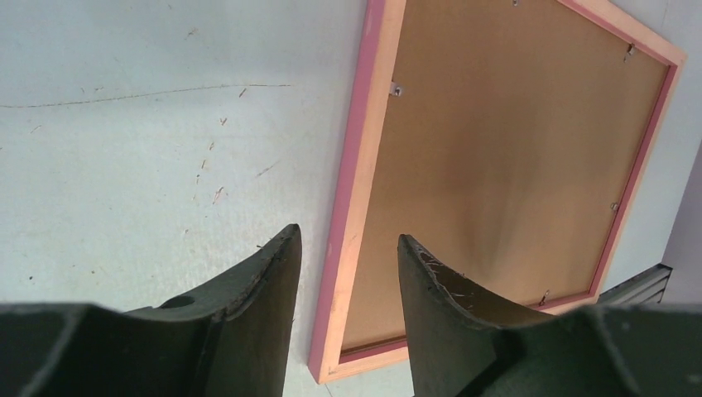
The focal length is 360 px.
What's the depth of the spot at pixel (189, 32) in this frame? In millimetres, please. 178 mm
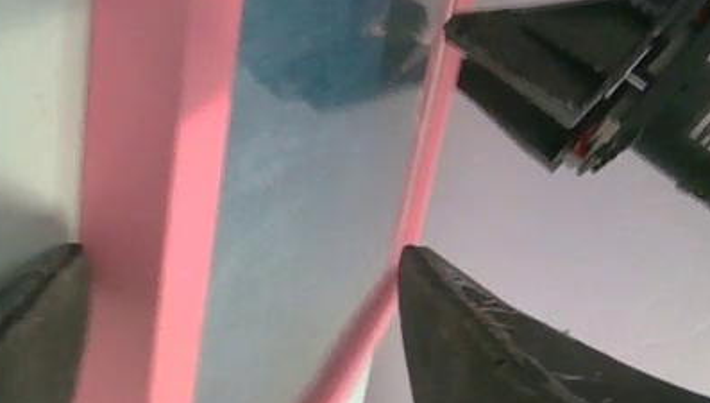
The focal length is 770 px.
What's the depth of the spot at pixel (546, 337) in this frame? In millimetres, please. 101 mm
